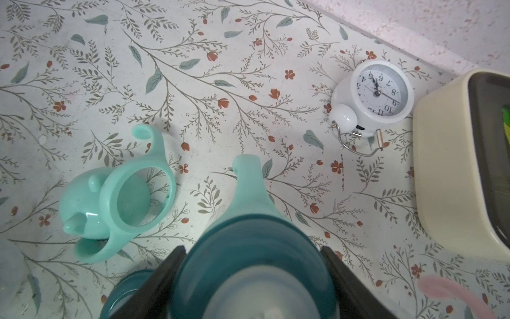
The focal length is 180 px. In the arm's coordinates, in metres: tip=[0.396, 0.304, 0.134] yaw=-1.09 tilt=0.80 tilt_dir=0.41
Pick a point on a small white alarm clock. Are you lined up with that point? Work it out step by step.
Small white alarm clock: pixel (378, 96)
Spot straight below the gripper: (246, 239)
Offset right in the picture: about 0.166 m
Offset up in the picture: about 0.162 m
Picture right, in the arm's axes = (cos(yaw), sin(yaw)) = (cos(-1.09), sin(-1.09)) = (0.462, -0.887)
Picture up, in the arm's axes = (-sin(yaw), cos(yaw)) = (0.887, 0.462)
Move = offset right * picture right + offset up * picture up = 0.166 * (0.462, -0.887) + 0.162 * (0.887, 0.462) = (0.220, -0.072) m
New position = tip + move = (0.396, 0.304) + (0.220, -0.072) = (0.616, 0.232) m
Distance to move = sqrt(0.220^2 + (-0.072)^2) = 0.231 m
Lined up (within 0.02 m)? 0.231 >= 0.02, so no
